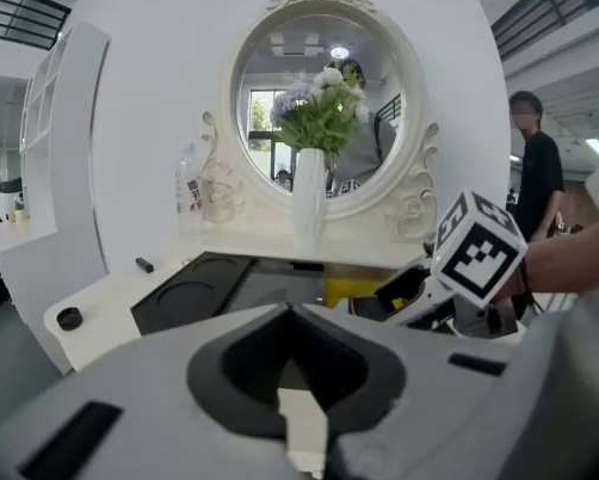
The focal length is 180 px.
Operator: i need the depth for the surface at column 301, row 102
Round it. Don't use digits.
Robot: Twenty-seven centimetres.
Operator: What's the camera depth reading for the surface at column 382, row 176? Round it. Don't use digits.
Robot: Thirty-nine centimetres.
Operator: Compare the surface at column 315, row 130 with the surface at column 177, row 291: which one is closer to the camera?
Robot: The surface at column 177, row 291.
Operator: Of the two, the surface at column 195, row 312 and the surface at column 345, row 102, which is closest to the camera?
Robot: The surface at column 195, row 312.
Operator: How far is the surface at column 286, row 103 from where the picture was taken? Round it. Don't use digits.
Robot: Twenty-six centimetres.
